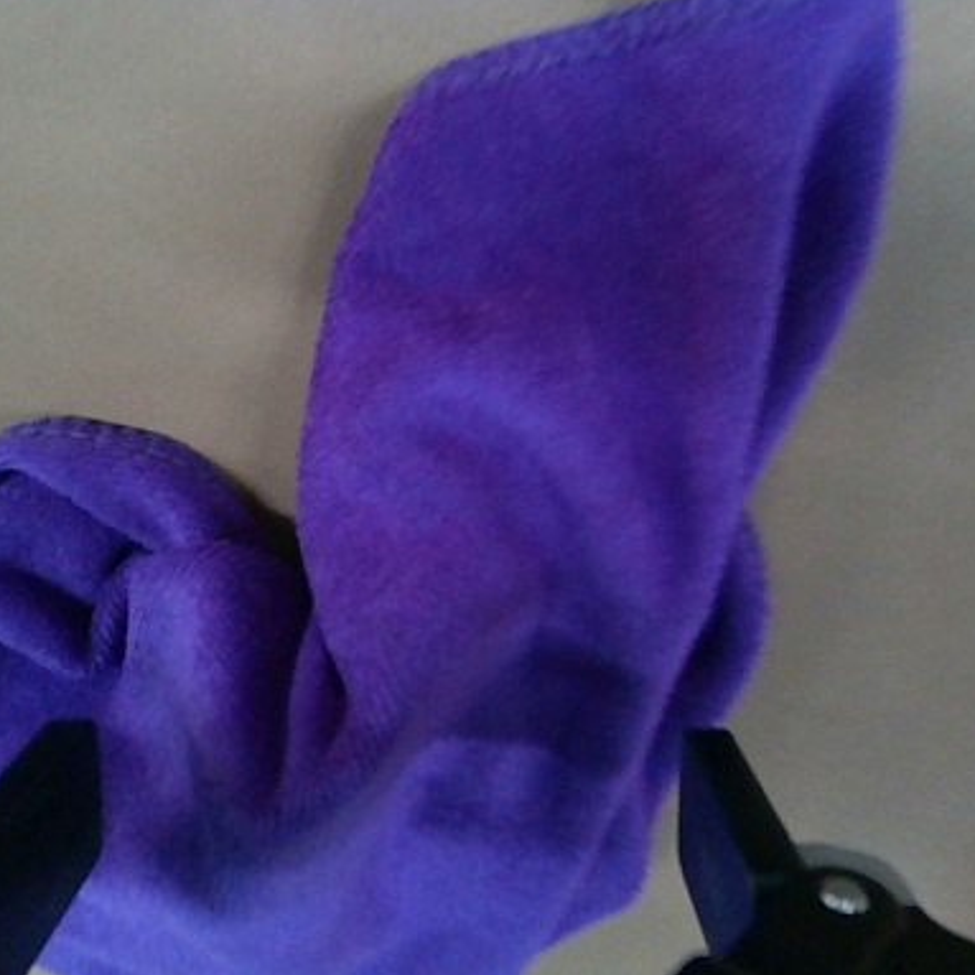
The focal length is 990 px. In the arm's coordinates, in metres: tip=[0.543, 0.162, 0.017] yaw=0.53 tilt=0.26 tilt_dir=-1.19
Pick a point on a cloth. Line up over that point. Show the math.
Cloth: at (507, 484)
Going straight down, the gripper lands at: (399, 746)
Error right in the image: about 0.018 m
Error up in the image: about 0.050 m
Image right, in the arm's axes = (cos(yaw), sin(yaw)) = (cos(0.53), sin(0.53)) = (0.863, 0.506)
Image up, in the arm's axes = (-sin(yaw), cos(yaw)) = (-0.506, 0.863)
Move = error right * image right + error up * image up = 0.018 * (0.863, 0.506) + 0.050 * (-0.506, 0.863) = (-0.010, 0.052) m
New position = tip + move = (0.543, 0.162) + (-0.010, 0.052) = (0.533, 0.214) m
Distance to move = sqrt((-0.010)^2 + 0.052^2) = 0.053 m
Already lined up (within 0.02 m)? 0.053 >= 0.02, so no
